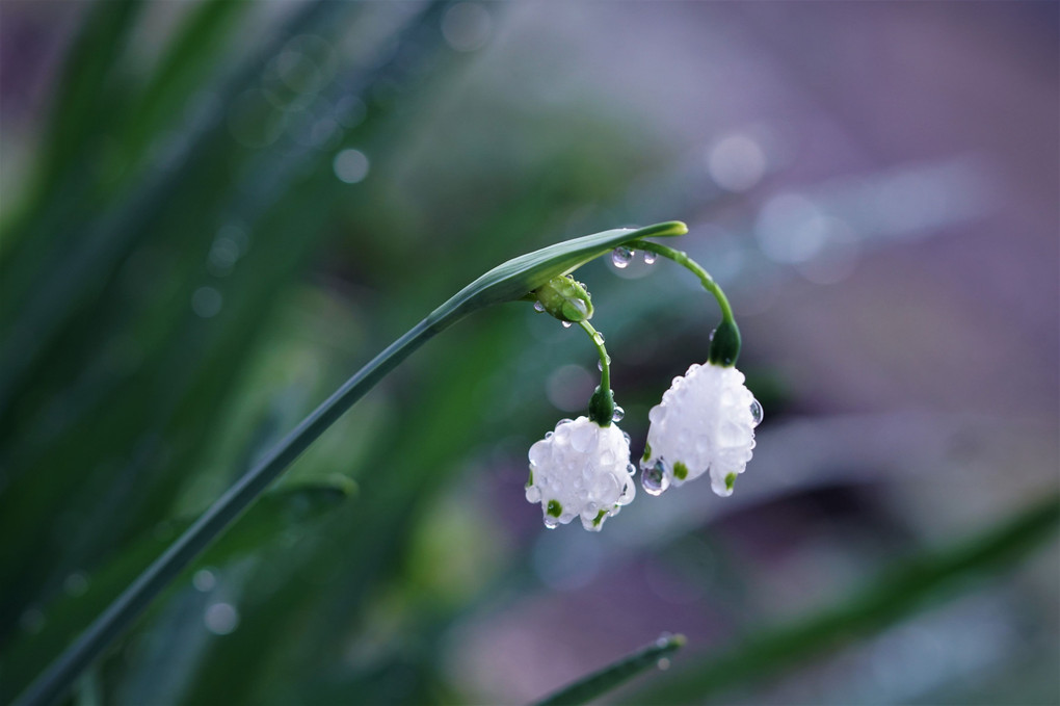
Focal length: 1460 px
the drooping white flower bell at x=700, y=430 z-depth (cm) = 18.5
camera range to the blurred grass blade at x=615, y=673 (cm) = 22.5
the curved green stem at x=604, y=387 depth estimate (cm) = 19.0
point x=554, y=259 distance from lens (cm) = 18.3
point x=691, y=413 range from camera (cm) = 18.5
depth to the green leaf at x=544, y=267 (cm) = 18.4
